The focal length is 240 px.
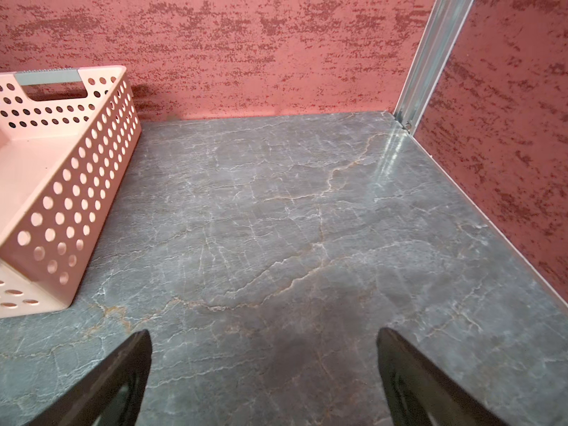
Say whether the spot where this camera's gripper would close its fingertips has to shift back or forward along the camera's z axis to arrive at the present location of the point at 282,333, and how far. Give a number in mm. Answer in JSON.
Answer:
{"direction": "forward", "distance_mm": 86}

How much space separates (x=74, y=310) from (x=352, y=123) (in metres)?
0.41

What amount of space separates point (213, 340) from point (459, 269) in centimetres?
21.9

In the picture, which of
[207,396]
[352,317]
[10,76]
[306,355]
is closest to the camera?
[207,396]

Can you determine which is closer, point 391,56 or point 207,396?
point 207,396

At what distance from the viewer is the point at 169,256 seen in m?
0.21

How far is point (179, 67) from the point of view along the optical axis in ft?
1.18

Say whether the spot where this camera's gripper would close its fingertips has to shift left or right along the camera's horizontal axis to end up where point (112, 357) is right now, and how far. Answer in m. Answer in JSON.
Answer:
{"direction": "left", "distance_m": 0.045}

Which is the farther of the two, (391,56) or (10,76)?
(391,56)

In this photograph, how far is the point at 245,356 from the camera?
0.558 feet

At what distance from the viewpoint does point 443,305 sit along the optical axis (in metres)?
0.21

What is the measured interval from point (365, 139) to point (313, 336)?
28.0 centimetres

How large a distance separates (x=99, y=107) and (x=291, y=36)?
0.28 meters

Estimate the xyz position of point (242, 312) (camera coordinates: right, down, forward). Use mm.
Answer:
(-34, 74, 189)

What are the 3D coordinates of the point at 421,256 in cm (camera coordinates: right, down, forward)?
(12.7, 3.7, 23.8)

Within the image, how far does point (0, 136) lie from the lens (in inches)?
11.67

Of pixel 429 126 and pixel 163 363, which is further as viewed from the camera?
pixel 429 126

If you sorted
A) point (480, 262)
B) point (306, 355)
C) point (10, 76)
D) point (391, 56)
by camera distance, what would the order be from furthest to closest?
1. point (391, 56)
2. point (10, 76)
3. point (480, 262)
4. point (306, 355)

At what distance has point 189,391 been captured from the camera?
153mm

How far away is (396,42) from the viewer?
390mm

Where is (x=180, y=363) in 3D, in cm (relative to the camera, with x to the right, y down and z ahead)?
(-7.3, 9.8, 16.2)

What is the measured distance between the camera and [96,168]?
21.6 centimetres

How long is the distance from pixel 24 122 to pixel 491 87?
631mm

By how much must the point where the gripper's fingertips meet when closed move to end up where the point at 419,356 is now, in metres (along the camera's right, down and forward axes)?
(0.053, -0.005, -0.011)

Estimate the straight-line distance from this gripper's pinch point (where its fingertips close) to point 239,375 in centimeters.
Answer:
8.9

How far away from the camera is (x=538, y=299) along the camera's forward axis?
0.715 feet

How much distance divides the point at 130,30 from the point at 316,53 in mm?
277
